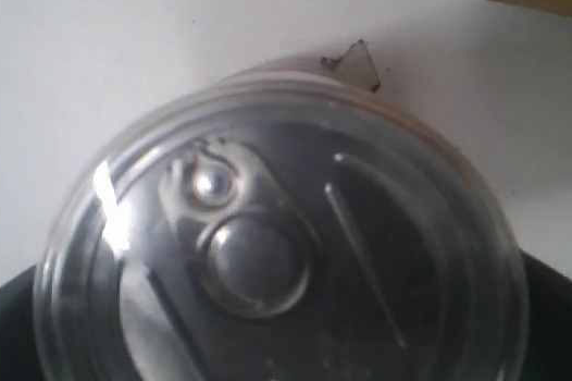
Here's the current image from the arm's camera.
Which side of the fingers is the silver-topped dark can seen at (281, 271) on, and how far over? Give it in m. Number only. Use signs: + is left.
0.001
in the cam frame, jaws up or down toward the silver-topped dark can seen at (281, 271)
up
